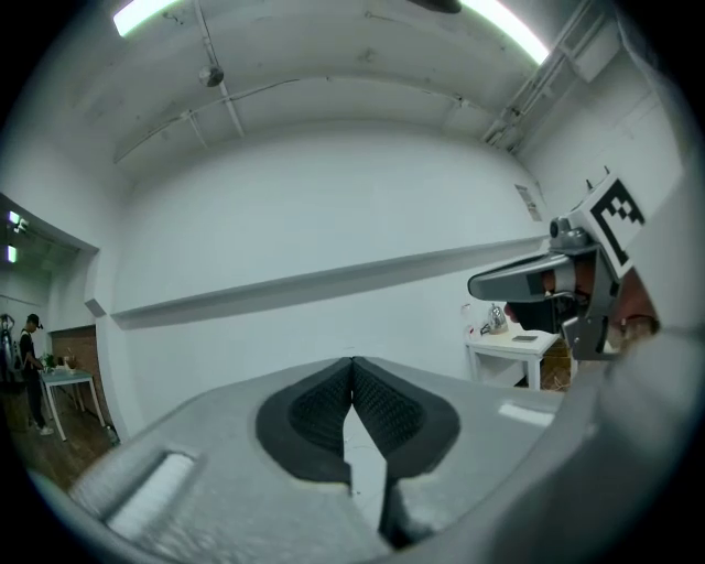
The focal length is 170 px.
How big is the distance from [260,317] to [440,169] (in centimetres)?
200.6

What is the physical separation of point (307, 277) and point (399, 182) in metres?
1.035

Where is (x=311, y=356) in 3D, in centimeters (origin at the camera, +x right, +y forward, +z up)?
(-26.2, 100.7, -50.1)

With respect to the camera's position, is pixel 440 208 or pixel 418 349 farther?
pixel 440 208

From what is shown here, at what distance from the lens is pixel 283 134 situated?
122.9cm

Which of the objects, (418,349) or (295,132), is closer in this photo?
(418,349)

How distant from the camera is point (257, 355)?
97.6cm

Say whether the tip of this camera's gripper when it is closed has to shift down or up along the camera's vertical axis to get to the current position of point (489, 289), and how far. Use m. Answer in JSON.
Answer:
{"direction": "up", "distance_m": 0.043}

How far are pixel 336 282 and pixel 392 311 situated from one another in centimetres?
43.5

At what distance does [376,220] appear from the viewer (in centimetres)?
110.4

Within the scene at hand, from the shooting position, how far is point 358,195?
113.9 centimetres

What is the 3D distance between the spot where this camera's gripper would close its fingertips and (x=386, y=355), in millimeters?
1061

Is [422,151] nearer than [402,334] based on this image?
No

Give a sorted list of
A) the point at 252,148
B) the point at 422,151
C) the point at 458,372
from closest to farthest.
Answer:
the point at 458,372
the point at 252,148
the point at 422,151

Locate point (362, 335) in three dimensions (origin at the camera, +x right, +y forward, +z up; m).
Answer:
(0.075, 1.066, -0.372)

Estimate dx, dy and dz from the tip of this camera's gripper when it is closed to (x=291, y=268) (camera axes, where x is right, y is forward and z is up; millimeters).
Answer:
(-374, 868, 121)

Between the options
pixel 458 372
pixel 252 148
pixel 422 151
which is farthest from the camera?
pixel 422 151

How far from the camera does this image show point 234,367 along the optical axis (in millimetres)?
939

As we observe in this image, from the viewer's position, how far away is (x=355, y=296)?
1.123 metres

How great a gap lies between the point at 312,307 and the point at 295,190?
85.9 centimetres

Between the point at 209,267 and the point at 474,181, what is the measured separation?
2.467 meters

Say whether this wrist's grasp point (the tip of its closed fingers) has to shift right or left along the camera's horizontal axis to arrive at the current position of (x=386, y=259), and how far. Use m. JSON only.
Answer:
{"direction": "right", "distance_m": 0.213}

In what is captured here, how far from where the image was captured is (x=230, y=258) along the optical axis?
3.131 ft

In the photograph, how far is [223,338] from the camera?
97.8cm

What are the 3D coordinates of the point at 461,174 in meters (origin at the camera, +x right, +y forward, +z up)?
(1.112, 1.350, 1.068)

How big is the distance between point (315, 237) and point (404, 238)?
0.599 meters

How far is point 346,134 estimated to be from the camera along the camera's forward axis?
51.03 inches
